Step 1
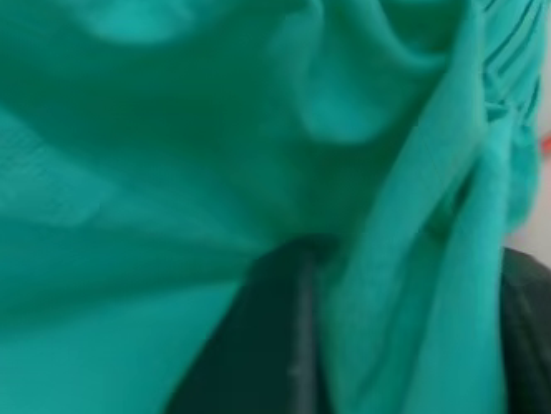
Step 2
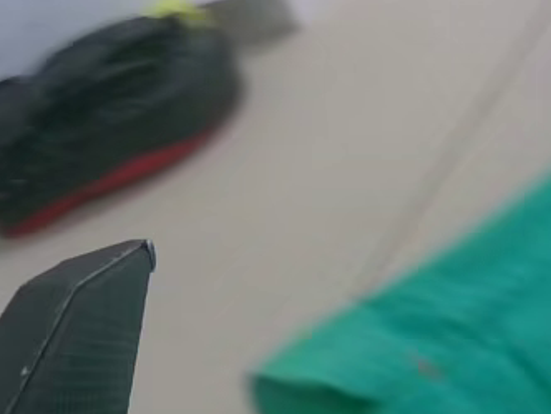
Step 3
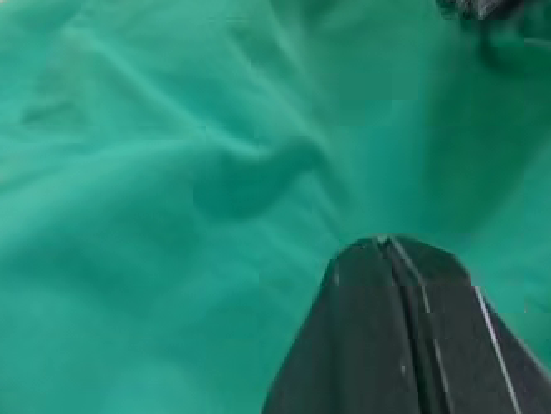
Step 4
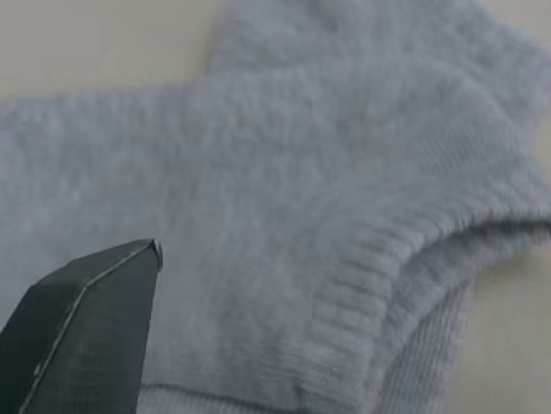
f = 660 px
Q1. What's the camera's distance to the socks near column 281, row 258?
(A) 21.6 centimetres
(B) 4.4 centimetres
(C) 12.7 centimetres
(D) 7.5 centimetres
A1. (C)

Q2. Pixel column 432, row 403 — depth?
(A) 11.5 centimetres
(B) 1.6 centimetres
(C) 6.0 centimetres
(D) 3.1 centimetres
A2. (A)

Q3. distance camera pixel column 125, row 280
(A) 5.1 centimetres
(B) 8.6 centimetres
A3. (B)

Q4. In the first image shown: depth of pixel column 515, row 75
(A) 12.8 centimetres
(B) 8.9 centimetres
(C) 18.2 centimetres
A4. (B)

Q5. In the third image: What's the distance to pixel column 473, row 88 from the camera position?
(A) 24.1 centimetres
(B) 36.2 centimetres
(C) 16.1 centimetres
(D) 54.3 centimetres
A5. (C)

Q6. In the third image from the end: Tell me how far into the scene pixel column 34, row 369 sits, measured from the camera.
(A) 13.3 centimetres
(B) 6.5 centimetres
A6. (B)

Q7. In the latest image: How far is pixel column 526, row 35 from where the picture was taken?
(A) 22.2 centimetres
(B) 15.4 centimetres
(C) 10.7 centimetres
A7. (B)

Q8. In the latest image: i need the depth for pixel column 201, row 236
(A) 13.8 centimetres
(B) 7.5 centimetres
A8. (A)

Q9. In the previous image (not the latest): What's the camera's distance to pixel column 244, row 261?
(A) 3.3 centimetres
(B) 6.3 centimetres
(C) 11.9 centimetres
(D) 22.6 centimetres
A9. (C)

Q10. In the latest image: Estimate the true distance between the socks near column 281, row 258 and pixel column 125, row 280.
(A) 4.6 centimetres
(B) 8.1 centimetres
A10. (A)

